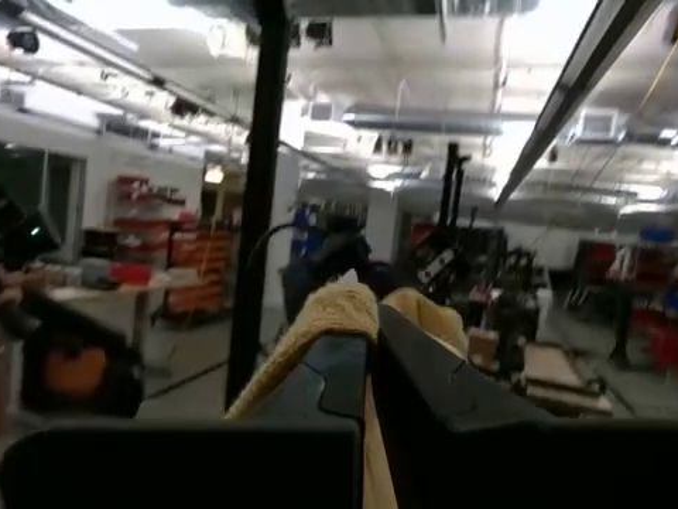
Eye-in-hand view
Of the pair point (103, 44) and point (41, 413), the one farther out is point (103, 44).
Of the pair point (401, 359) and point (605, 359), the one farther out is point (605, 359).
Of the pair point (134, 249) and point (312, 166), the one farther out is point (312, 166).
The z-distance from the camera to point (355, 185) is 5.67 metres.
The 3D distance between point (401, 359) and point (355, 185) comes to 5.67 metres.
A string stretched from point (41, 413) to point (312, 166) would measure 3.91 metres.
